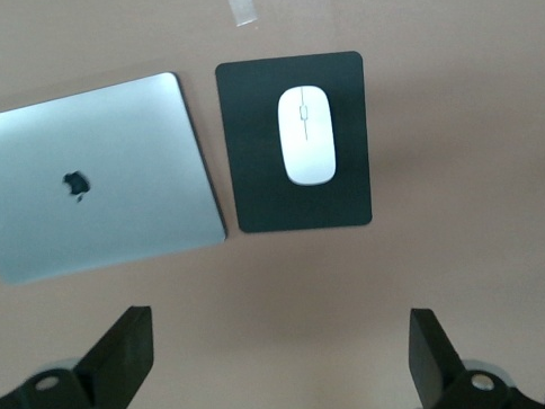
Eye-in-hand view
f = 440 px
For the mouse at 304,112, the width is 6 cm.
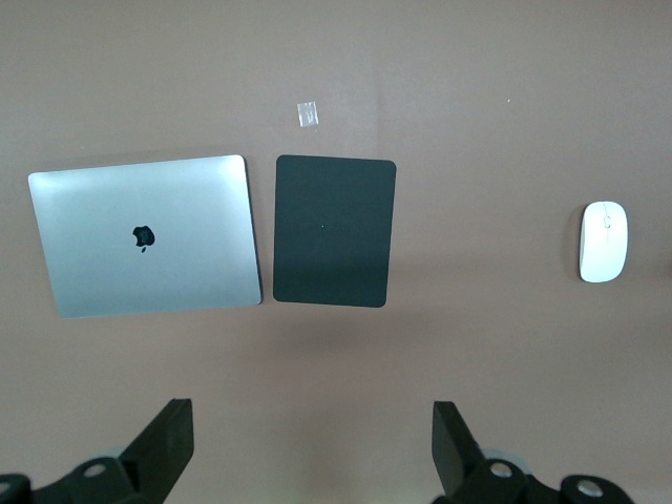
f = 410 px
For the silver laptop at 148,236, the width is 21 cm.
